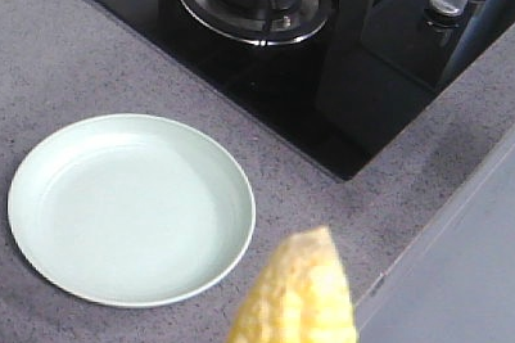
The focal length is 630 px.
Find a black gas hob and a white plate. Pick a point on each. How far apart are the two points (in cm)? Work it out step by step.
Black gas hob: at (335, 61), depth ~ 71.0 cm
White plate: at (132, 206), depth ~ 54.5 cm
Offset across the image ~ 25.8 cm
Depth offset = 71.0 - 54.5 = 16.5 cm
Total distance = sqrt(offset across the image**2 + depth offset**2) = sqrt(25.8**2 + 16.5**2) = 30.6 cm
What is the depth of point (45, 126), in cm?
58.7
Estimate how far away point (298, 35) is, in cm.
70.9
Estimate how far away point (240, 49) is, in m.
0.692
